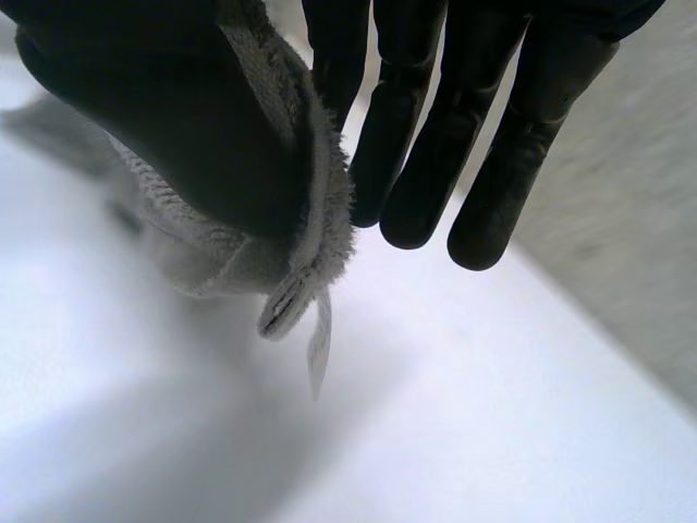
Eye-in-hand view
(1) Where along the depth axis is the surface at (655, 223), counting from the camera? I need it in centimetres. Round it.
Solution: 58 cm
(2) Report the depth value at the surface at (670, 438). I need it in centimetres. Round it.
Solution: 53 cm
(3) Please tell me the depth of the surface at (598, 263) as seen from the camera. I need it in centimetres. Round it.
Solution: 63 cm
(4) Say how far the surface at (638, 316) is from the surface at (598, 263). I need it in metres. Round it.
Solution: 0.09 m
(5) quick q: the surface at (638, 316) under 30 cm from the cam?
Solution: No
